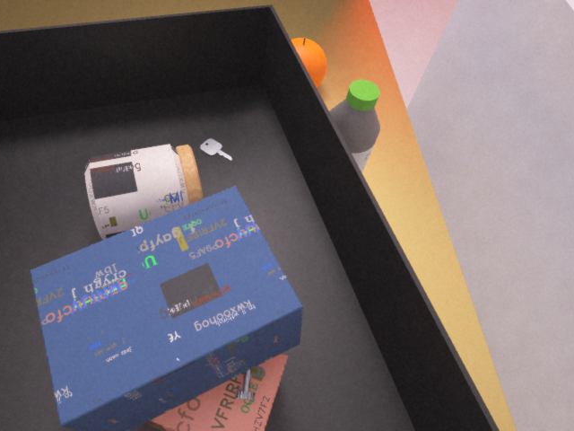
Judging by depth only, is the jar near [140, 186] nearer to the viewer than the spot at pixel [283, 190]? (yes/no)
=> Yes
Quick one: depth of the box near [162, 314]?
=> 25.4 cm
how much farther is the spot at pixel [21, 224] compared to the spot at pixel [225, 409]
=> 13.0 cm
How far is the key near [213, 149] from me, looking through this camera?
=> 53.0 cm
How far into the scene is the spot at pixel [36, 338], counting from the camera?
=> 38.3 cm
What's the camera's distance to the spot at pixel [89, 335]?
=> 24.7 cm
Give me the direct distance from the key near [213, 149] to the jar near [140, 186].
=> 15.8 cm
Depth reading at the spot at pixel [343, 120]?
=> 42.8 cm
